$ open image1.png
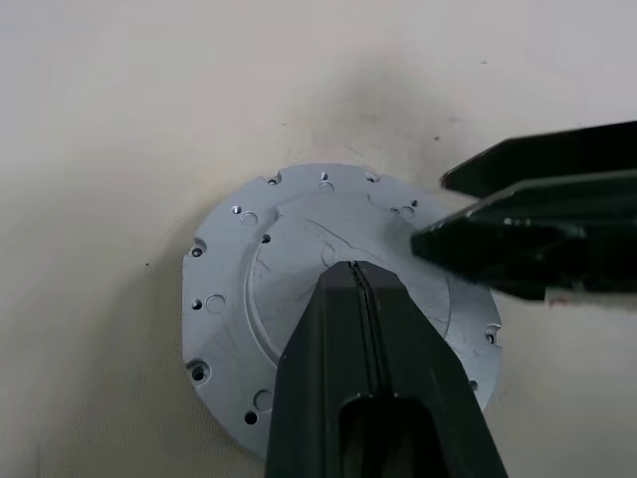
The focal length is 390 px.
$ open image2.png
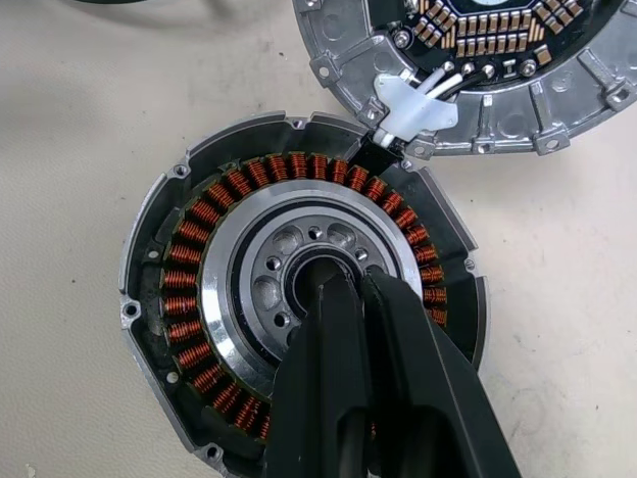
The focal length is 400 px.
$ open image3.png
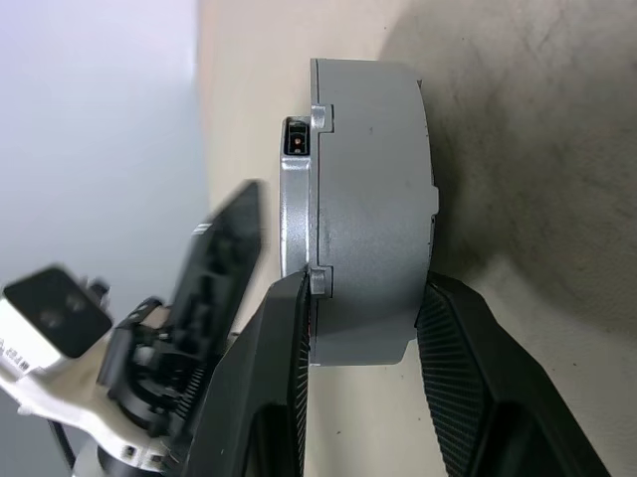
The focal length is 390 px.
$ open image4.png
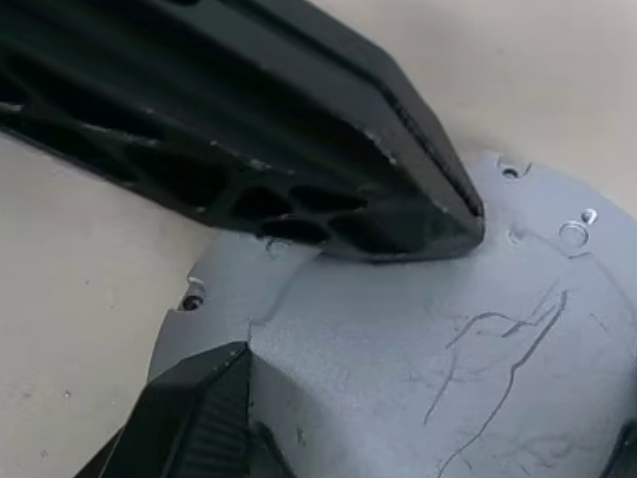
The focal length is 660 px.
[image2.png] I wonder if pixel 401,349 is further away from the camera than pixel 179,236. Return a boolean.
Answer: false
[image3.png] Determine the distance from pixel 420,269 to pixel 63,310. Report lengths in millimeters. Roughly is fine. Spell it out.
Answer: one hundred fifty-seven millimetres
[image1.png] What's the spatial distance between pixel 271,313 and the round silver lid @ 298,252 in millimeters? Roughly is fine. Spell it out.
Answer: nineteen millimetres
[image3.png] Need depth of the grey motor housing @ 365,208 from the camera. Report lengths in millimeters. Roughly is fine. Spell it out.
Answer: eighty-two millimetres
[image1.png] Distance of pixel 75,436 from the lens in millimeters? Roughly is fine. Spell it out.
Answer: one hundred nine millimetres
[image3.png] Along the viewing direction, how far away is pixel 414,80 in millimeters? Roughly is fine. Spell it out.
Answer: ninety-three millimetres
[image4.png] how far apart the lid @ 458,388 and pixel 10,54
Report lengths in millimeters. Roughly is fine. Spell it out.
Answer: sixty-eight millimetres
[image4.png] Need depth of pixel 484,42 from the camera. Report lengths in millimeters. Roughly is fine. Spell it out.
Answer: one hundred sixty-six millimetres
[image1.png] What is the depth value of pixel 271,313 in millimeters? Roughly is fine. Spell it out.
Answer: ninety-nine millimetres
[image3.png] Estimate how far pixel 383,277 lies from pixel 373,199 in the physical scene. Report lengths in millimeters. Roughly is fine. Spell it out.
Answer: seventeen millimetres
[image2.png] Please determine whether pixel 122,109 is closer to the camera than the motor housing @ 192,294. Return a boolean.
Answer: false
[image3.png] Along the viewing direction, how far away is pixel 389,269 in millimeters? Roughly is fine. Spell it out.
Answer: eighty-three millimetres
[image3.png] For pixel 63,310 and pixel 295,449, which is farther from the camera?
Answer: pixel 63,310
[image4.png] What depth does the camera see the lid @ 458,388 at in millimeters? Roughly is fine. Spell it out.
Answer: ninety-two millimetres
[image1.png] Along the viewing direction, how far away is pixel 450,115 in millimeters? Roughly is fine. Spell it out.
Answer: two hundred four millimetres
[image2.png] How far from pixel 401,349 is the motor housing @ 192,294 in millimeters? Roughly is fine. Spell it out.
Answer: fifty-four millimetres
